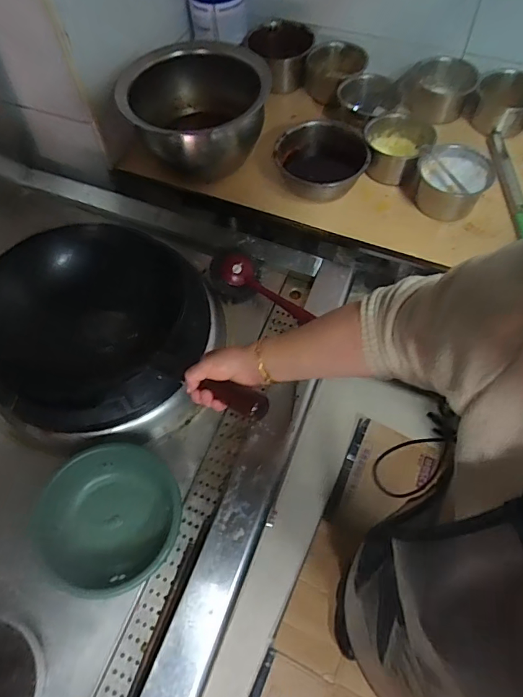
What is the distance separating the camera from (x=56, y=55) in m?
0.805

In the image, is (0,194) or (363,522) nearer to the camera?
(0,194)

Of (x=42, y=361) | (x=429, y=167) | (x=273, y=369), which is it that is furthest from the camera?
(x=429, y=167)

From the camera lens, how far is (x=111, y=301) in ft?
2.708

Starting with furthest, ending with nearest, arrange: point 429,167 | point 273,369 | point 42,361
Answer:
point 429,167, point 42,361, point 273,369

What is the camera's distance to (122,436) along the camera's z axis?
0.740 meters

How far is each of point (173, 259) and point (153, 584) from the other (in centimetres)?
56.1

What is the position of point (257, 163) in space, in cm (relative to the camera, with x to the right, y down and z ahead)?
(-0.8, -37.7, 92.6)

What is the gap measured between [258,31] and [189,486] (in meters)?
1.010

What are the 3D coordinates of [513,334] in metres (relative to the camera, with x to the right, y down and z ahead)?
(0.129, -0.007, 0.234)

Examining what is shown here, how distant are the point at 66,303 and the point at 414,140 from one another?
765mm

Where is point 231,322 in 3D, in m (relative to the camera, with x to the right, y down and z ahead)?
(-0.057, -0.049, 0.869)

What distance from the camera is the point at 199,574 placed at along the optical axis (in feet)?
2.087

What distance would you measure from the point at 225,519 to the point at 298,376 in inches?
10.07

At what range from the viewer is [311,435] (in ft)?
4.758

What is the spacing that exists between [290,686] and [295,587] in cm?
22.8

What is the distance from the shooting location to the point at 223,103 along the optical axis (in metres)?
0.991

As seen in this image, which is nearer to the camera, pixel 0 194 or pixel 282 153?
pixel 282 153

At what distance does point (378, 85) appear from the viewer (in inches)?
37.92

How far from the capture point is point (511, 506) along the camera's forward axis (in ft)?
0.770

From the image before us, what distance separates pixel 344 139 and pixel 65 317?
627 mm

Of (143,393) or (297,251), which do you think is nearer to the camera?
(143,393)

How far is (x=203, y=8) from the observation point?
0.982 metres
